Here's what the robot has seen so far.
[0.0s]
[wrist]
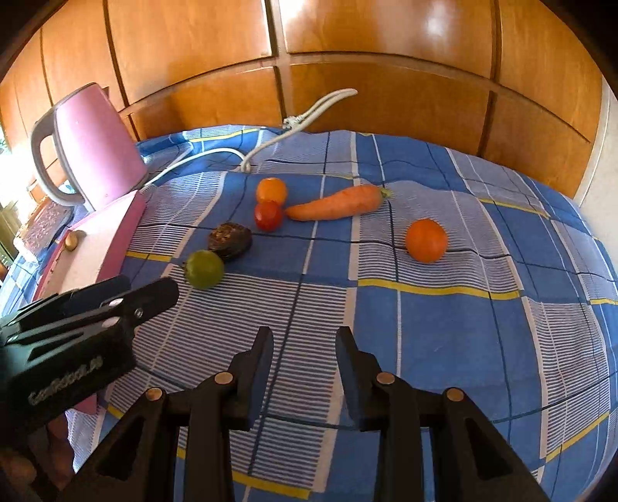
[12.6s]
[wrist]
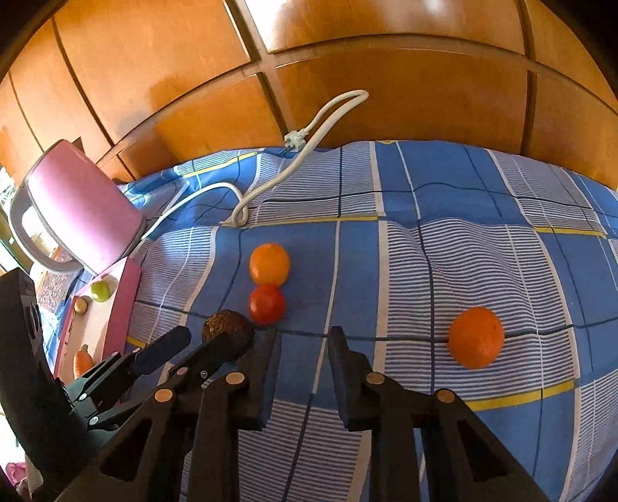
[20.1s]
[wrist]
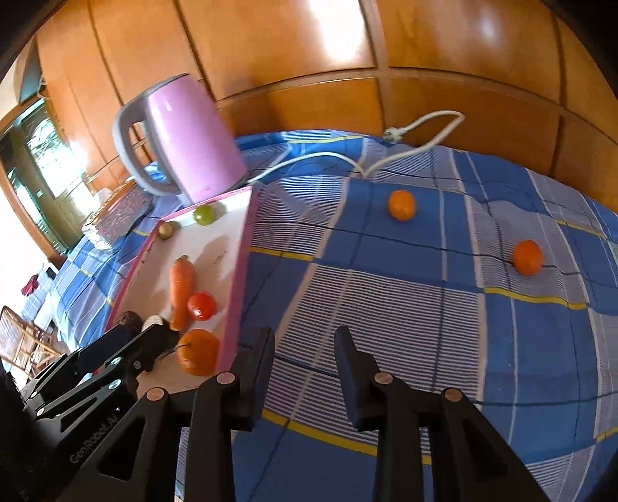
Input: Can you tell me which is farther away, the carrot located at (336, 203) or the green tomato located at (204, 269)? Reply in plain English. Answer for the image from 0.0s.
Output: The carrot is farther.
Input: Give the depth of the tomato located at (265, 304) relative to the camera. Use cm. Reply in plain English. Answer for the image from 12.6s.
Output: About 17 centimeters from the camera.
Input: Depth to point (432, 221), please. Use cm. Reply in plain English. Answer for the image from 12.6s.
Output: Approximately 19 centimeters.
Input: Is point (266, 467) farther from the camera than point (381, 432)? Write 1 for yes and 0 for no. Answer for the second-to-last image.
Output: 1
